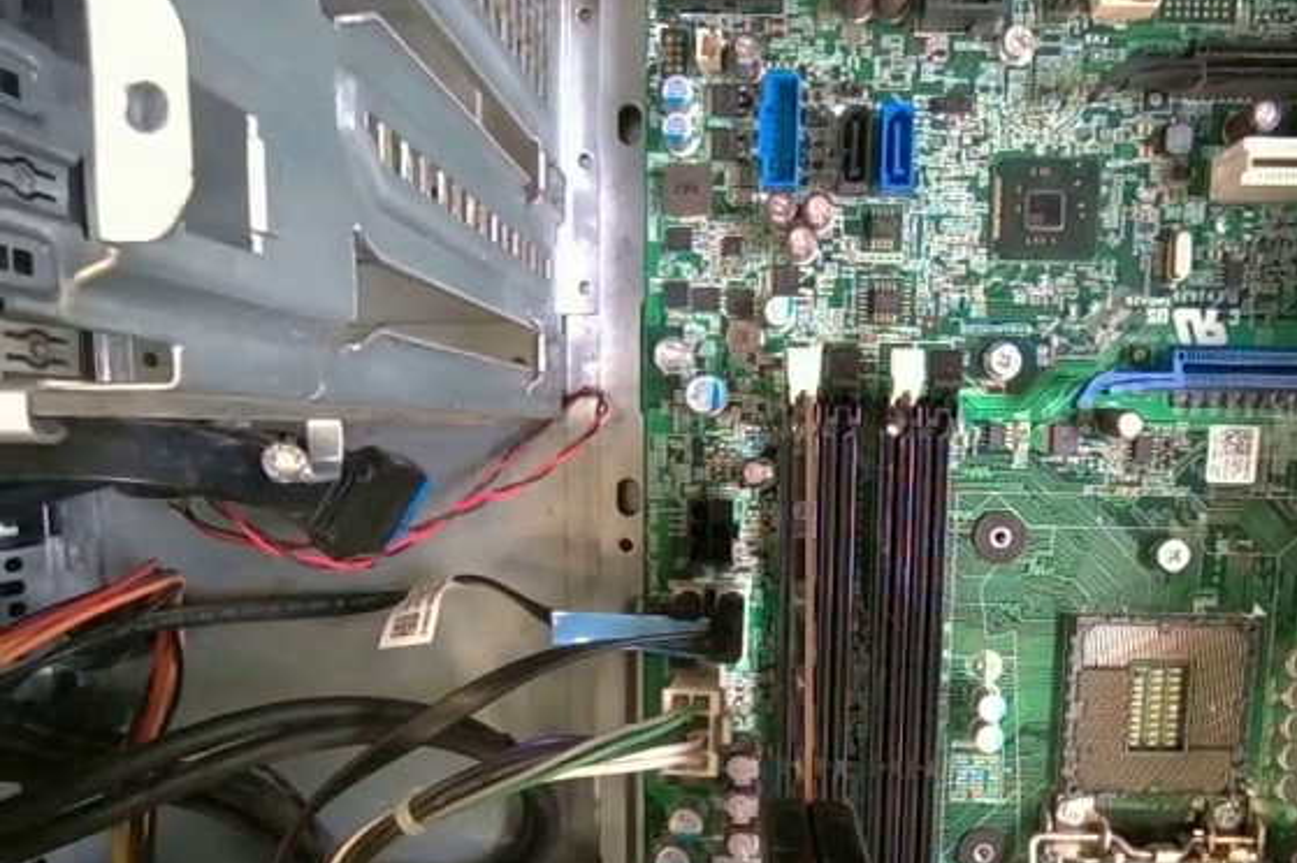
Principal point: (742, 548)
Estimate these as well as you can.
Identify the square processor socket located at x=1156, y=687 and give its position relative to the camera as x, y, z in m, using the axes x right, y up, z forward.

[0.095, -0.032, 0.210]

